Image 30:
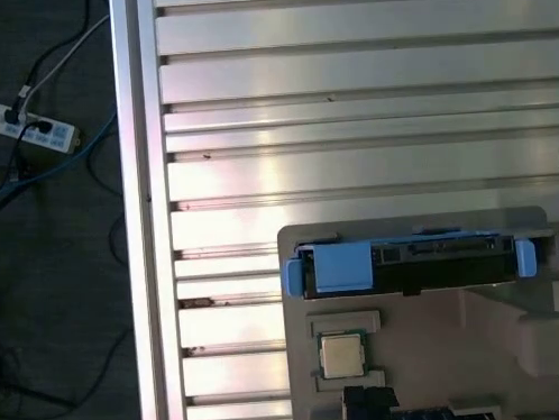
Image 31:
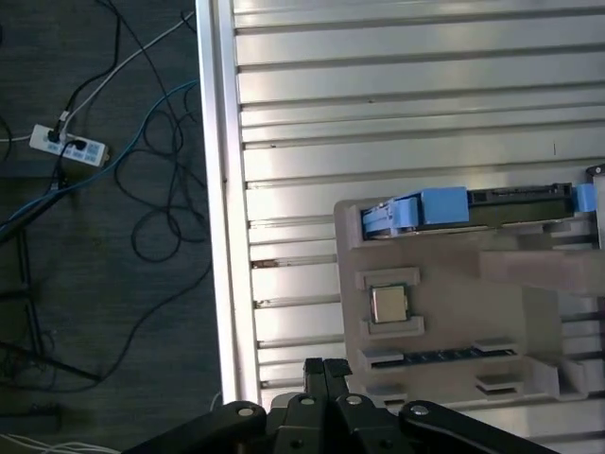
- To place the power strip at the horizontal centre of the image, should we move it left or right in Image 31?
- Right
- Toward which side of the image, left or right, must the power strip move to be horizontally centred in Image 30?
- Right
